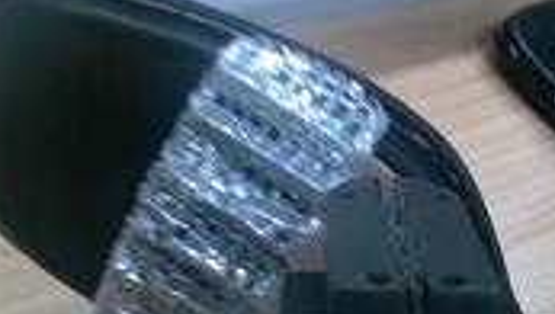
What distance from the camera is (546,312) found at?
8.84 inches

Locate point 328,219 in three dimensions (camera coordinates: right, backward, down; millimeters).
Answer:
(8, -101, 9)

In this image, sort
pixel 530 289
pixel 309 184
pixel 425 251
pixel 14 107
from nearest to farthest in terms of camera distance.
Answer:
1. pixel 425 251
2. pixel 309 184
3. pixel 14 107
4. pixel 530 289

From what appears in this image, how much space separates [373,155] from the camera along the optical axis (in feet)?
0.389

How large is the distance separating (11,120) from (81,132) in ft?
0.047

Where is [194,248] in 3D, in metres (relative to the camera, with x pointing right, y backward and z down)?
(-0.014, -0.118, 0.016)

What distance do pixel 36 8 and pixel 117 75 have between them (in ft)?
0.057

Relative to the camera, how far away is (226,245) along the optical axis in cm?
11.8

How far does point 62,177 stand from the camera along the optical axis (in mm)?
139

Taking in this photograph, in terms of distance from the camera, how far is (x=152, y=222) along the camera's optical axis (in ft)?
0.400

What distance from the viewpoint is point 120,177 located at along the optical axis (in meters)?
0.135

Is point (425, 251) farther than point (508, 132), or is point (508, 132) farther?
point (508, 132)

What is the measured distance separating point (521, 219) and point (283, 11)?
0.126 metres

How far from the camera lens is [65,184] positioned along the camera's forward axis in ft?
0.458

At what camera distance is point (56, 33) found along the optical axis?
0.129m

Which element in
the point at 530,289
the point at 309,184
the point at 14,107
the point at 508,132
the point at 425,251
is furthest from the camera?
the point at 508,132

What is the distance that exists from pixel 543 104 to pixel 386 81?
6.8 cm

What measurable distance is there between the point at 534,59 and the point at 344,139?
0.695 ft

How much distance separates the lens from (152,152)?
0.433 feet

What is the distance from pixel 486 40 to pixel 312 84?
0.749 feet

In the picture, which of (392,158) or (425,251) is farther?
(392,158)

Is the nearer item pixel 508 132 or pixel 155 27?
pixel 155 27

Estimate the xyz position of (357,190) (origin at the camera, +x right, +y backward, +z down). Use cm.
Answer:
(1.3, -11.0, 0.5)
